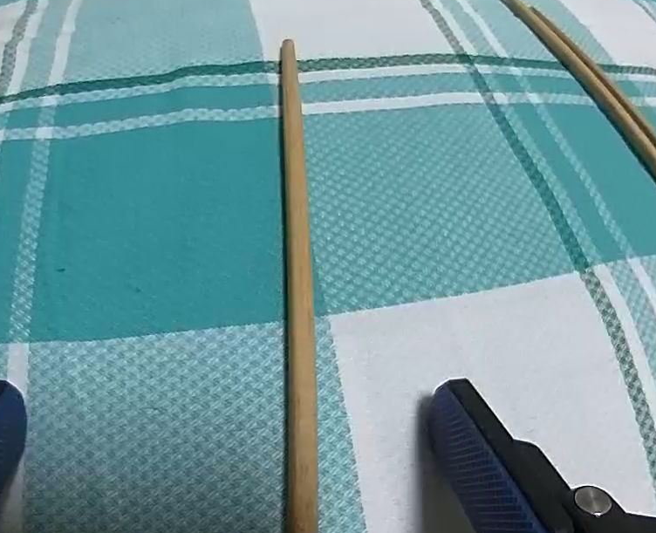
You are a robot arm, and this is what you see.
1. Give me the range from the camera to point (512, 187).
Point (512, 187) is at a depth of 0.162 m.
2. I'd like to know the distance between point (512, 187) and point (335, 374).
From point (512, 187) to point (335, 374) it is 0.085 m.
3. Taking point (324, 504) as the reference, how far behind it is point (278, 286) in depth?
Along the optical axis, point (278, 286) lies beyond point (324, 504) by 0.027 m.
4. Looking at this photo, what's the depth of point (132, 514)?
From where the picture was taken, point (132, 514) is about 0.098 m away.
